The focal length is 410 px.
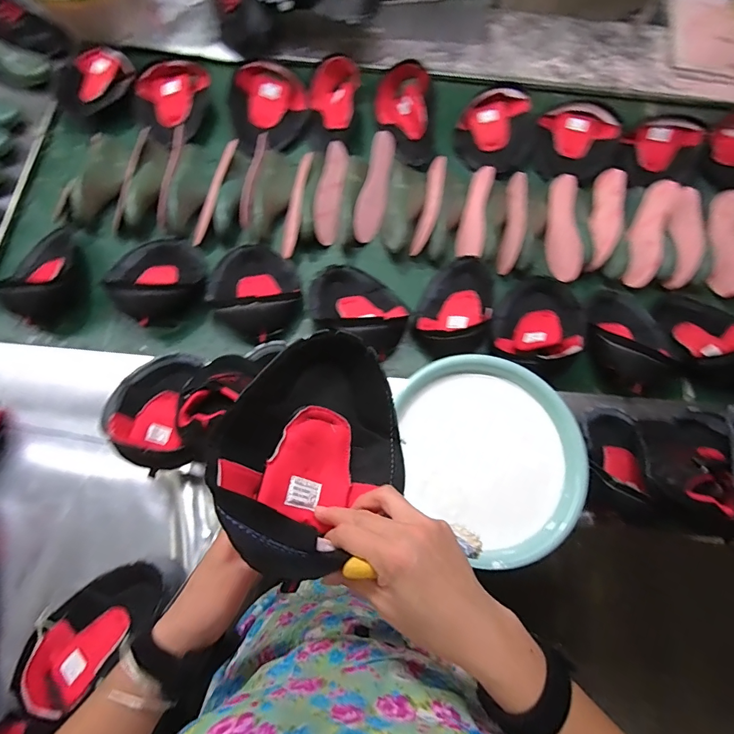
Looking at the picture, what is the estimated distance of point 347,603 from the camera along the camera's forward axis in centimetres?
47.3

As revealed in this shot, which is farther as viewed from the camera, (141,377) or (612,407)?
(612,407)

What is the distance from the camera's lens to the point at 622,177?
2.737 feet

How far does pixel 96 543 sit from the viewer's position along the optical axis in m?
0.641

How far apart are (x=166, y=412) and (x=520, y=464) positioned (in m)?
0.603

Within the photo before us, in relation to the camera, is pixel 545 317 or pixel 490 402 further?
pixel 545 317

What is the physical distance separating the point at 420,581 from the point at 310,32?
1.140m

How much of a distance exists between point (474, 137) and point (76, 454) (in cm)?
102.0

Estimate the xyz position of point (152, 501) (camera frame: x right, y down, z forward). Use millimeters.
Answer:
(-352, 220, 670)

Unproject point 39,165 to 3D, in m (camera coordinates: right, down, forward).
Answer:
(-0.690, -0.424, 0.860)

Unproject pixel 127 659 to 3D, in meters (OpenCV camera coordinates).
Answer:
(-0.192, 0.234, 0.327)

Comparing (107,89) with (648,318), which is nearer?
(648,318)

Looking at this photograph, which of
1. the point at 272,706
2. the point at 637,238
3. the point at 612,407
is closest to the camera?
the point at 272,706

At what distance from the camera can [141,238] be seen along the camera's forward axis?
2.816ft

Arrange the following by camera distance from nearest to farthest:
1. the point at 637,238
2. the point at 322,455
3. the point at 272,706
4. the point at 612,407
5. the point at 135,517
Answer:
the point at 272,706 → the point at 322,455 → the point at 135,517 → the point at 612,407 → the point at 637,238

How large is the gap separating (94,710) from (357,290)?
2.256ft

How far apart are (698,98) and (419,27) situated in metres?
0.674

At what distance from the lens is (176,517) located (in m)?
0.659

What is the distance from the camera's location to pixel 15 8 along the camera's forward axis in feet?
2.904

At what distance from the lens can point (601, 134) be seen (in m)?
0.905

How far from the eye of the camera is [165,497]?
66.9 centimetres

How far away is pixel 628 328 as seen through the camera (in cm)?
79.3

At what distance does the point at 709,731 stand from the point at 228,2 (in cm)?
239.8
